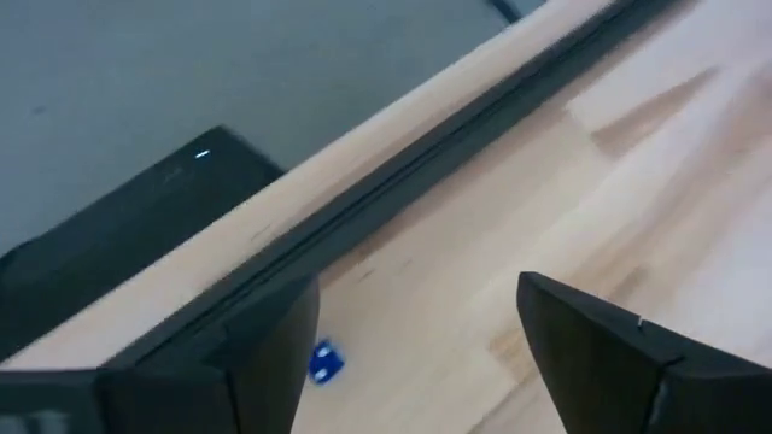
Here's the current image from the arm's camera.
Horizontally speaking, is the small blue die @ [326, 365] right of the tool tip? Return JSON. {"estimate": false}
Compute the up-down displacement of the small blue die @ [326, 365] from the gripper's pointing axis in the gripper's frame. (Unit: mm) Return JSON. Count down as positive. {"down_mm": 54}
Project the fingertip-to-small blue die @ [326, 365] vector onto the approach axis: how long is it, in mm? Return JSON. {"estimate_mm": 32}
